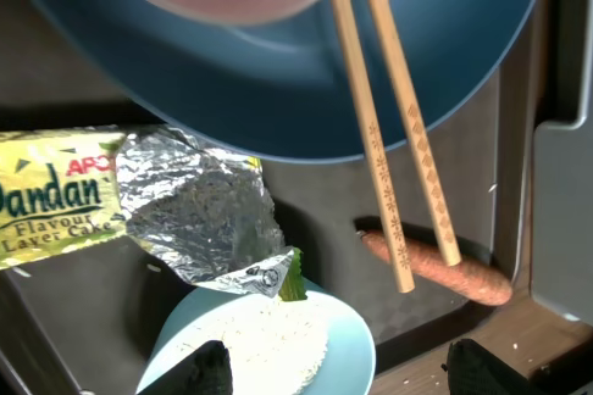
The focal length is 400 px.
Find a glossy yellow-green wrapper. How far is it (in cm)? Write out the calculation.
Pixel: (31, 189)
Opposite edges: (31, 131), (34, 259)
Size in the image = sqrt((34 - 31)^2 + (259 - 131)^2) = 128 px
True size: about 5.3 cm
Depth = focal length * true size / size in the image = 400 * 5.3 / 128 = 16.6 cm
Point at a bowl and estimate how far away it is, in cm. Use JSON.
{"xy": [244, 84], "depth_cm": 17.3}
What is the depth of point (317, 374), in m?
0.247
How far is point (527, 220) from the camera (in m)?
0.296
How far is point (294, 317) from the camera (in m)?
0.229
